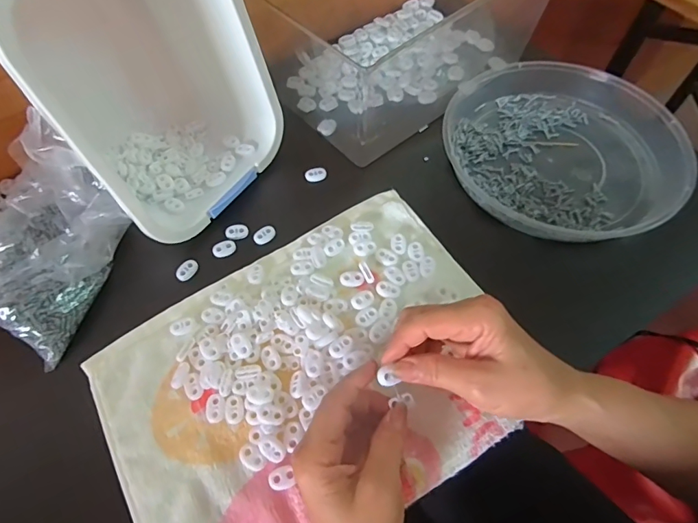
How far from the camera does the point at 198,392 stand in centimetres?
36.6

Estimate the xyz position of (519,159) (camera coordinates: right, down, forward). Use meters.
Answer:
(0.183, -0.112, 0.499)

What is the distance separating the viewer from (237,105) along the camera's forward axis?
1.578 ft

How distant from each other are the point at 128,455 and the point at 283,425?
123mm

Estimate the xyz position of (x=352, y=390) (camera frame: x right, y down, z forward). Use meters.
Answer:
(0.001, 0.087, 0.310)

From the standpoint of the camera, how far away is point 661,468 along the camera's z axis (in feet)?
1.097

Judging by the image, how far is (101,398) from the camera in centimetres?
36.7

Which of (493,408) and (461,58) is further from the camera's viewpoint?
(461,58)

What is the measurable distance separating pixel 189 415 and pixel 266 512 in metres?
0.095

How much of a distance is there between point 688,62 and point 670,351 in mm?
947

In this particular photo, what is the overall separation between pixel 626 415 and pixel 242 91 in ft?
1.412

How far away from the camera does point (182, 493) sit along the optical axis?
332 mm

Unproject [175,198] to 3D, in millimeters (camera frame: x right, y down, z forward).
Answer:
(-181, -66, 450)

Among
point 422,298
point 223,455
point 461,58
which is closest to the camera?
point 223,455

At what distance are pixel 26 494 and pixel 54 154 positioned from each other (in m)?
0.376

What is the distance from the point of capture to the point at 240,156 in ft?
1.565

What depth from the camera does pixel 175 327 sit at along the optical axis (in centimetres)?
39.1

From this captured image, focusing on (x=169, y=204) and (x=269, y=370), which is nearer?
(x=269, y=370)

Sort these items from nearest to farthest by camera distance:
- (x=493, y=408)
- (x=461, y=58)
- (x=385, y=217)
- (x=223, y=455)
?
(x=493, y=408)
(x=223, y=455)
(x=385, y=217)
(x=461, y=58)

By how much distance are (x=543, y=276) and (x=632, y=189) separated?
0.460 feet

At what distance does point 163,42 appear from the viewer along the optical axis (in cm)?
45.1

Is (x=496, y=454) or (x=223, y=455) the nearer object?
(x=223, y=455)

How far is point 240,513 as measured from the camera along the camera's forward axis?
32.9 cm
